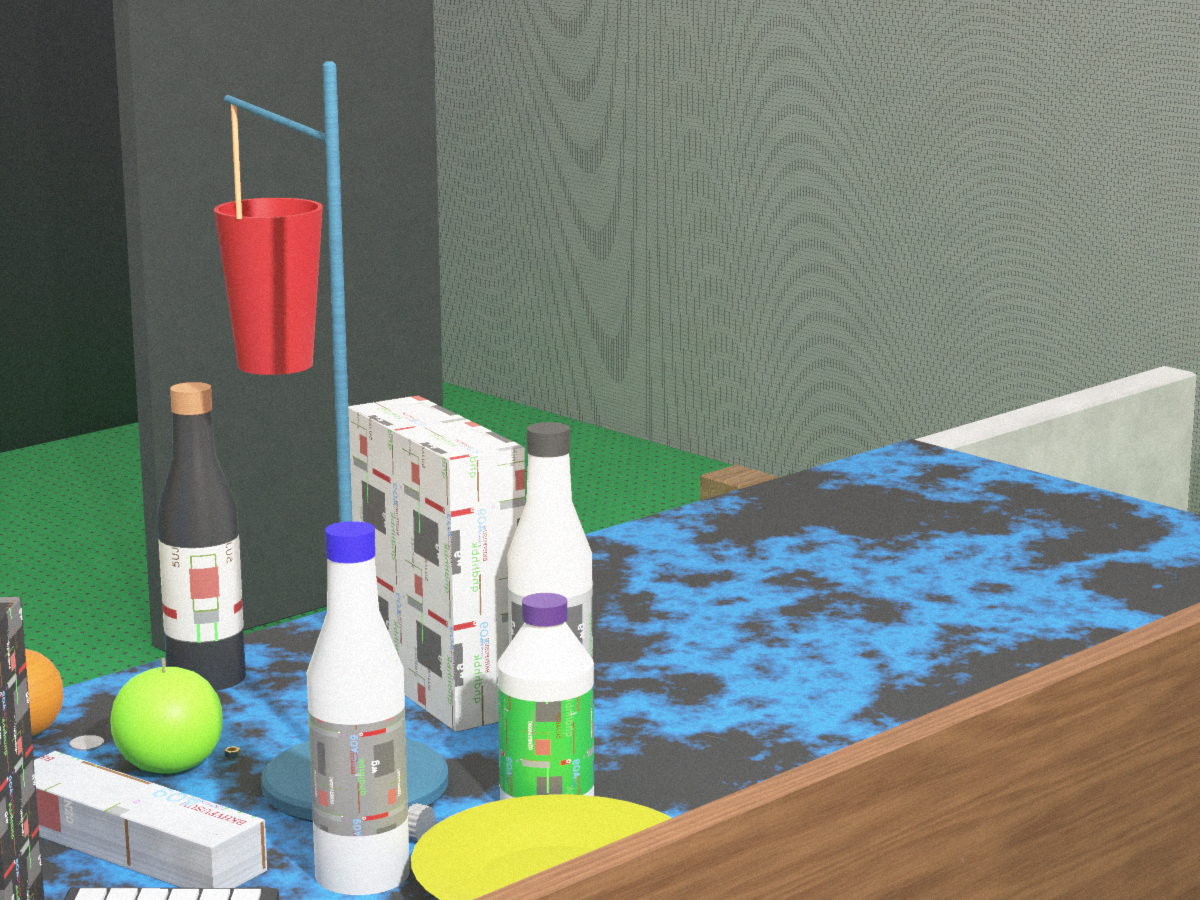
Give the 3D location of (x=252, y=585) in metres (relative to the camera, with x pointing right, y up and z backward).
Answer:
(-0.617, -0.240, -4.313)

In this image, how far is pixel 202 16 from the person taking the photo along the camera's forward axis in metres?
4.000

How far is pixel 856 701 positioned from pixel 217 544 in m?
0.492

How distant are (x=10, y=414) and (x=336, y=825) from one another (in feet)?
13.359

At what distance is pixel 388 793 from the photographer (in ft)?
4.950

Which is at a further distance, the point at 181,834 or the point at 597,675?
the point at 597,675

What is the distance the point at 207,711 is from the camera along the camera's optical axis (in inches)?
66.09

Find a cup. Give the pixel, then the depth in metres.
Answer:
(271, 281), 1.675 metres

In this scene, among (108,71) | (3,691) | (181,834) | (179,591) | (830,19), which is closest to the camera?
(3,691)

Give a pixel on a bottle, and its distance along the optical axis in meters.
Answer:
(545, 705), 1.595 meters

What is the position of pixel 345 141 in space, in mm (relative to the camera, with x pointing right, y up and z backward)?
(-445, 539, -4250)

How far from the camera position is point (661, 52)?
5.197 metres

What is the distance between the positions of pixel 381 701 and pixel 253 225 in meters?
0.366

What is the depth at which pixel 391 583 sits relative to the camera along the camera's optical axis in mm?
1823

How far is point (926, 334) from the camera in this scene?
189.33 inches

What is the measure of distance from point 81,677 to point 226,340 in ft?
2.042

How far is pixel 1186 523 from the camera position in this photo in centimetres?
222.2

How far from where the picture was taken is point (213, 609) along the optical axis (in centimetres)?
182.7

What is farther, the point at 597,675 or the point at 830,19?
the point at 830,19
